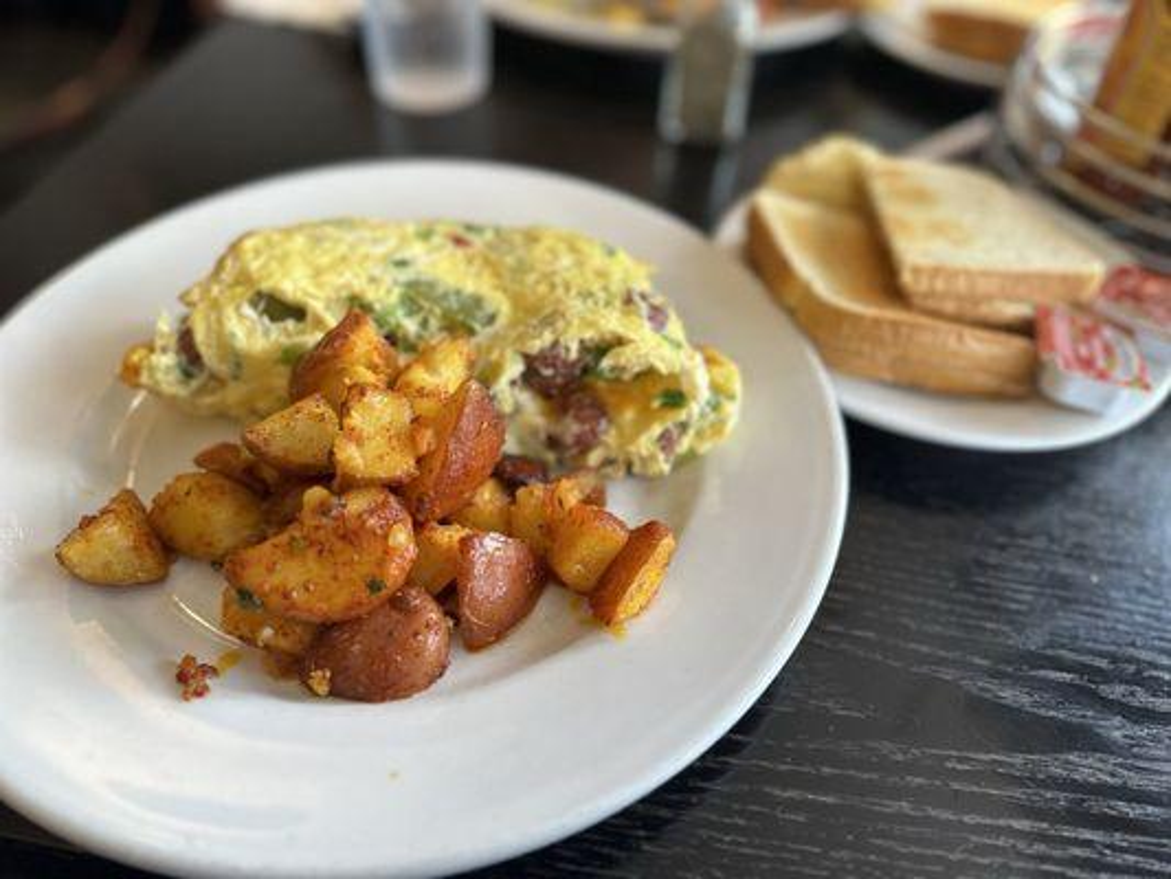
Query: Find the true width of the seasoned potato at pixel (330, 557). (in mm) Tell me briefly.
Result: From the image, the width of the seasoned potato at pixel (330, 557) is estimated at 38mm.
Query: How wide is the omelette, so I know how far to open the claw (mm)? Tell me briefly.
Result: In reality, the omelette is 75mm wide.
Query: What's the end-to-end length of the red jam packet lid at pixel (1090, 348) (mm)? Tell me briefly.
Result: The physical length of the red jam packet lid at pixel (1090, 348) comes to roughly 44mm.
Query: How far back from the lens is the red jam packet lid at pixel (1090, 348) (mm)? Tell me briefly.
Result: The red jam packet lid at pixel (1090, 348) appears at a camera distance of 524mm.
